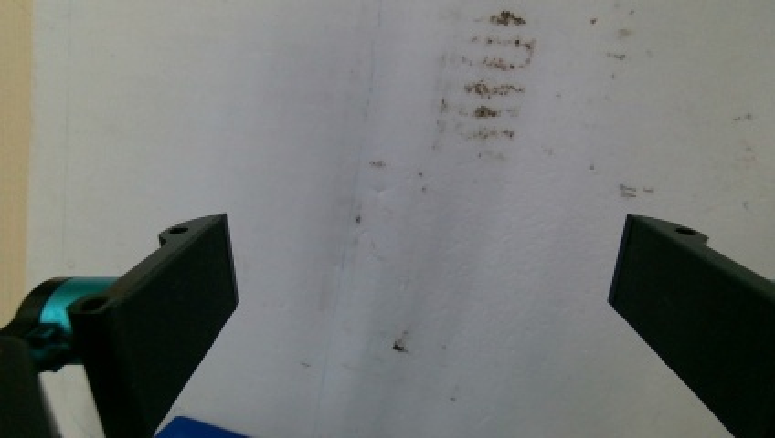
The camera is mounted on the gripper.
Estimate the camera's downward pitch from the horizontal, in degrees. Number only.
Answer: 79
